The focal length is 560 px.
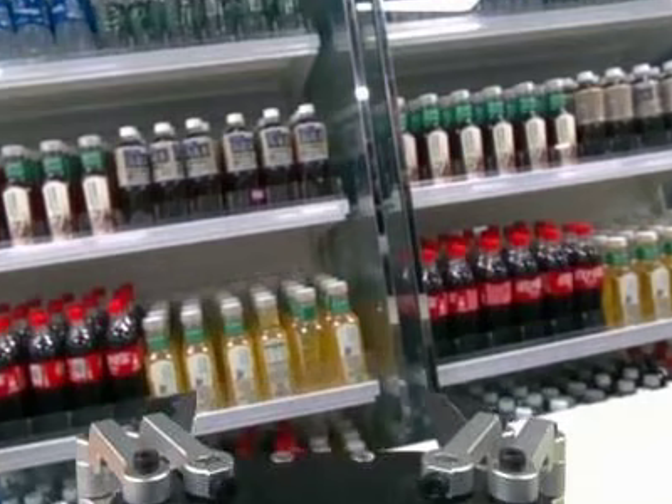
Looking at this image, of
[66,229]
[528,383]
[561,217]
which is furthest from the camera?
[561,217]

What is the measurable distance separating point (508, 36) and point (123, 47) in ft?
2.66

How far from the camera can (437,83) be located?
4.742ft

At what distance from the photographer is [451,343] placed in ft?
3.77

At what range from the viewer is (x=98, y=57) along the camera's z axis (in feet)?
3.34

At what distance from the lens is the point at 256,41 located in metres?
1.09

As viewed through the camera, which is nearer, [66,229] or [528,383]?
[66,229]

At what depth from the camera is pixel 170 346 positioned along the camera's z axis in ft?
3.33

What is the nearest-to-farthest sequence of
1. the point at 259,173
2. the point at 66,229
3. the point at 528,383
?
1. the point at 66,229
2. the point at 259,173
3. the point at 528,383

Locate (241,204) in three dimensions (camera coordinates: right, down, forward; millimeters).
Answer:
(-189, -94, 1080)

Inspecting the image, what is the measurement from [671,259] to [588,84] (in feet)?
1.37

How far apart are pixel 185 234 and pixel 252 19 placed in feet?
1.50

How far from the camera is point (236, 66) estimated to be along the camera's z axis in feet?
3.65

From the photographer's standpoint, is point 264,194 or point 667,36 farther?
point 667,36

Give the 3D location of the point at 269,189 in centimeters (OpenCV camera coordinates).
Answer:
(-13.4, -12.4, 109.4)

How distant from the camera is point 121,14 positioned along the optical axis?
104.1 cm

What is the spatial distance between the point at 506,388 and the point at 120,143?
100.8cm

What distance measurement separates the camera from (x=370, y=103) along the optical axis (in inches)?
39.79

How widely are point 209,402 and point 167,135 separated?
0.51 metres

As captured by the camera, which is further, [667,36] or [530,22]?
[667,36]

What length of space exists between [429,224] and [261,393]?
0.64 metres

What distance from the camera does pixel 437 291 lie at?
114.1 centimetres

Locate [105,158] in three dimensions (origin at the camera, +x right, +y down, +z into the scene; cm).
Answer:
(-43.8, -17.7, 101.4)
